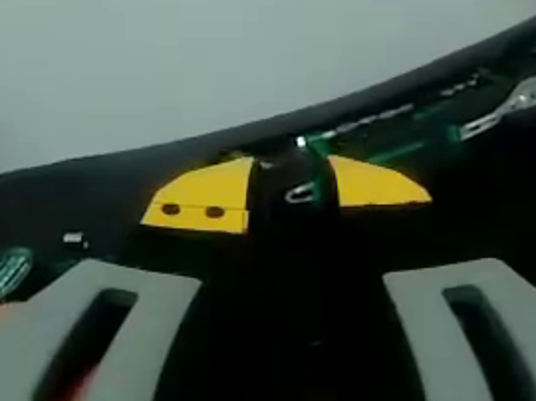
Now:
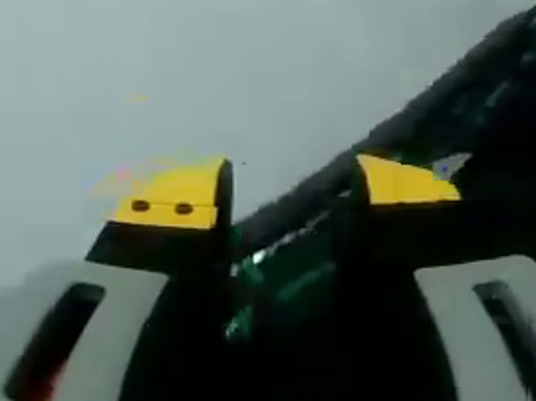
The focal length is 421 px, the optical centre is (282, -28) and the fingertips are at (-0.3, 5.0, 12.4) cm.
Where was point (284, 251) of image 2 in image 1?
[365, 129]
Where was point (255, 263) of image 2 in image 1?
[325, 138]
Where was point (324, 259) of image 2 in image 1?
[409, 142]
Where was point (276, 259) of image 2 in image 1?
[355, 135]
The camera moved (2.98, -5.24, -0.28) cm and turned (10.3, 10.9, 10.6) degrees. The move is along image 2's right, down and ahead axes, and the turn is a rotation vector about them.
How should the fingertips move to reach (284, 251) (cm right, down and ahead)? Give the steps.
Match in image 1: (365, 129)
Lens distortion: too large to triangulate
Depth: about 28.9 cm
Right of the camera: about 0.2 cm
Down from the camera: about 22.7 cm
From the fingertips = (right, down, depth) - fingertips = (0.2, 22.7, 28.9) - (-0.3, 5.0, 12.4) = (0.5, 17.7, 16.5) cm
Between the fingers? no
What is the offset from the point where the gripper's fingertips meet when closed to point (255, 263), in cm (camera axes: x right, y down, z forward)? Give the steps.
Match in image 1: (325, 138)
Lens distortion: too large to triangulate
Depth: about 29.0 cm
Right of the camera: about -2.3 cm
Down from the camera: about 24.2 cm
From the fingertips = (right, down, depth) - fingertips = (-2.3, 24.2, 29.0) - (-0.3, 5.0, 12.4) = (-2.0, 19.2, 16.6) cm
Between the fingers? no
